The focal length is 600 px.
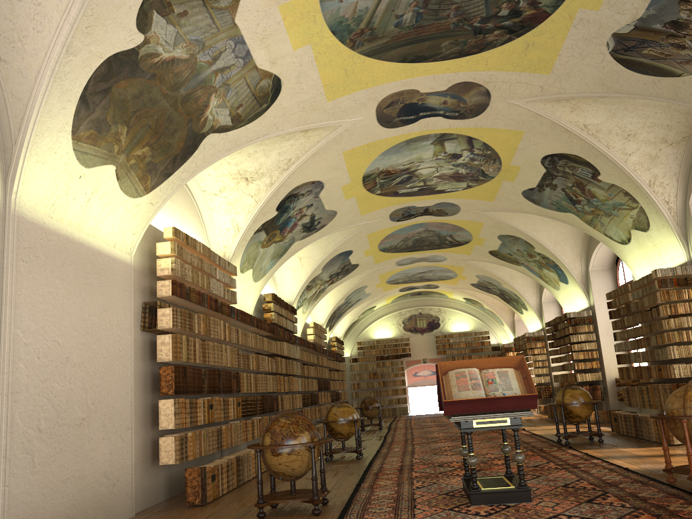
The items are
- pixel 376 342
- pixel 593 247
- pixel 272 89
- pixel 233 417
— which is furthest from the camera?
pixel 376 342

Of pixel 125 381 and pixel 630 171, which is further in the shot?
pixel 630 171

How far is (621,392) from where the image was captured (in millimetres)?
19938

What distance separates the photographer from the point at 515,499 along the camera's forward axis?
7986 millimetres

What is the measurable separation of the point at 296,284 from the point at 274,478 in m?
13.3

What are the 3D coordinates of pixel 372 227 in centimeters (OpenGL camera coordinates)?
(94, 155, -2108)

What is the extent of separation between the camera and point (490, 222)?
21.1m

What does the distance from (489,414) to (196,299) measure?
6.11 metres

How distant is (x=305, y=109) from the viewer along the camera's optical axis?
1158cm

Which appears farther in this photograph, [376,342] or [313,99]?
[376,342]

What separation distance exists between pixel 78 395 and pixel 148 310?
282 centimetres

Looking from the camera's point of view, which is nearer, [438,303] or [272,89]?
[272,89]

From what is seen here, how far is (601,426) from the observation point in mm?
19016

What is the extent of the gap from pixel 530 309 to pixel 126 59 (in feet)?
83.0

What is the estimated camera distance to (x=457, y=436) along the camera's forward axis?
61.9ft

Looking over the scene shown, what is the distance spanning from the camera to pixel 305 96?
11137 mm

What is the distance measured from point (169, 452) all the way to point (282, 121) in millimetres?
6356

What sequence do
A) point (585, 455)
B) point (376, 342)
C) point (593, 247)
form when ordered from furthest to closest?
point (376, 342)
point (593, 247)
point (585, 455)

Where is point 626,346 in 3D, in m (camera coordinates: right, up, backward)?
(7.35, -1.96, -15.68)

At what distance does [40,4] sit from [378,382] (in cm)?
3423

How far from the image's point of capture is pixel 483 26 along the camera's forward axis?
32.9 feet

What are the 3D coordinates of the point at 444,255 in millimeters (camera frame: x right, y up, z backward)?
(4485, 716, -27328)

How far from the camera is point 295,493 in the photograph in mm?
8756
